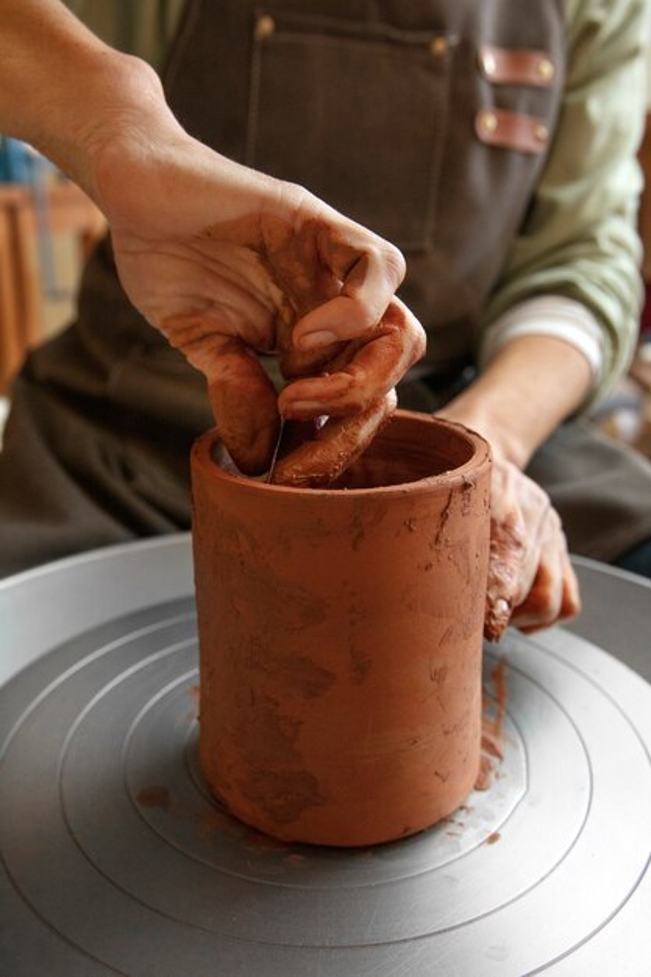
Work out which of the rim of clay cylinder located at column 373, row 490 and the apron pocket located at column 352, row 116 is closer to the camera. the rim of clay cylinder
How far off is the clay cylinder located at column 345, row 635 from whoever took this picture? 52.8 centimeters
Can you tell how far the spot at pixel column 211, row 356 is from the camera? 60.1 centimeters
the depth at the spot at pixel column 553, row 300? 85.9 centimeters
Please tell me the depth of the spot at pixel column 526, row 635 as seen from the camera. 67.3 centimeters
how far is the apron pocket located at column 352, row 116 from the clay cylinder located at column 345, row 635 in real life 38.5 centimeters
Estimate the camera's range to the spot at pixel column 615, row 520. 76.8 centimeters
